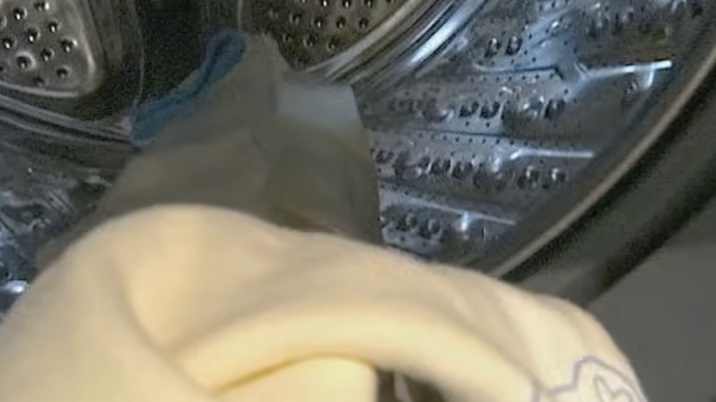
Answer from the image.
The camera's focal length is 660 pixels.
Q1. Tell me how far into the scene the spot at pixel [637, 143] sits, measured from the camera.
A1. 206 mm

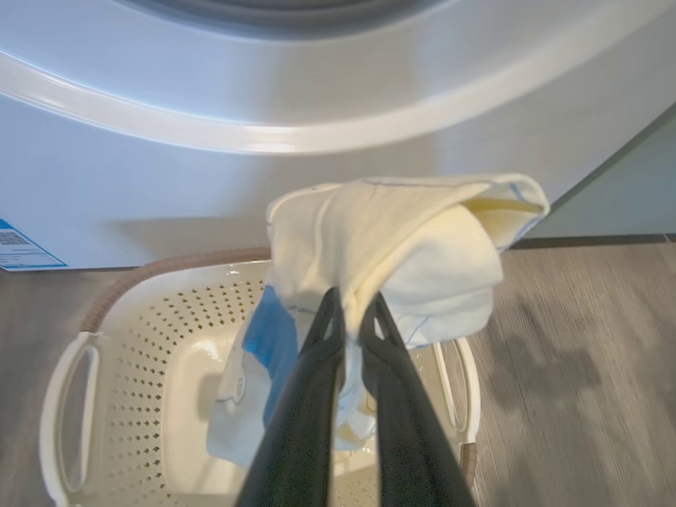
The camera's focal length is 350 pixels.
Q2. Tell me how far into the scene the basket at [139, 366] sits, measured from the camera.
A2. 351 mm

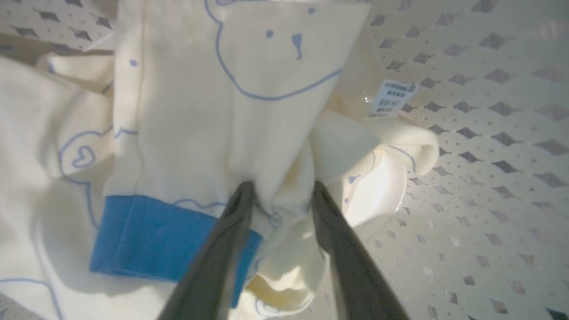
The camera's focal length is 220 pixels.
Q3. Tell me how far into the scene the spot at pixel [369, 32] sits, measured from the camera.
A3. 160 mm

